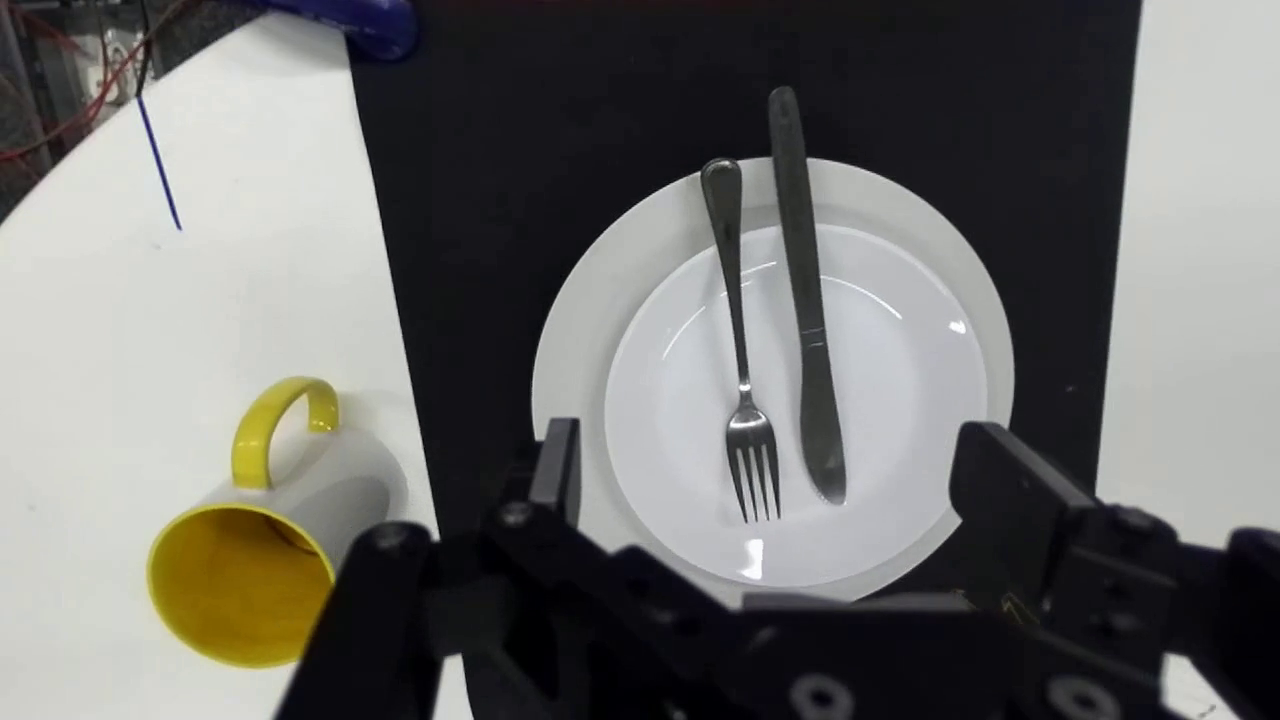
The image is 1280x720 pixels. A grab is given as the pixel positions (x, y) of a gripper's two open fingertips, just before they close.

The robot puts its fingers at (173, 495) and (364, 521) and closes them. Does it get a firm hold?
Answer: Yes

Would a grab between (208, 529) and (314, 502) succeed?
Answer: No

